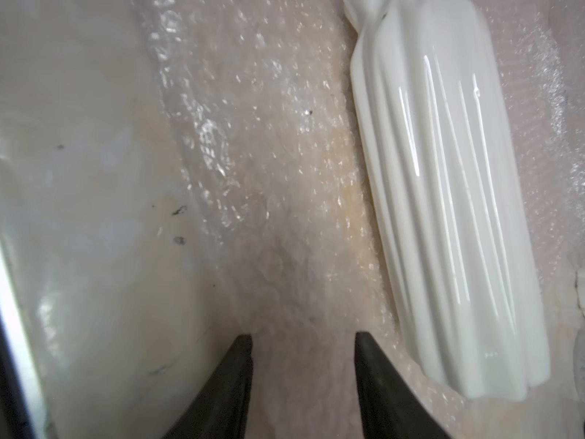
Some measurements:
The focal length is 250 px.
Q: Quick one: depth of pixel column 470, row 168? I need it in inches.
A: 4.2 in
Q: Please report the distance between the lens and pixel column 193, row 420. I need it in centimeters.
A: 6.3 cm
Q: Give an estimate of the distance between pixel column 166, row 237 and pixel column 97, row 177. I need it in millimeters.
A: 27 mm
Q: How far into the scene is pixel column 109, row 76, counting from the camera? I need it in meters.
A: 0.084 m
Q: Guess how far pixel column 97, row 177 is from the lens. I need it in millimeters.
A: 82 mm
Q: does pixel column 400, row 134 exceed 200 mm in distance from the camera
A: No
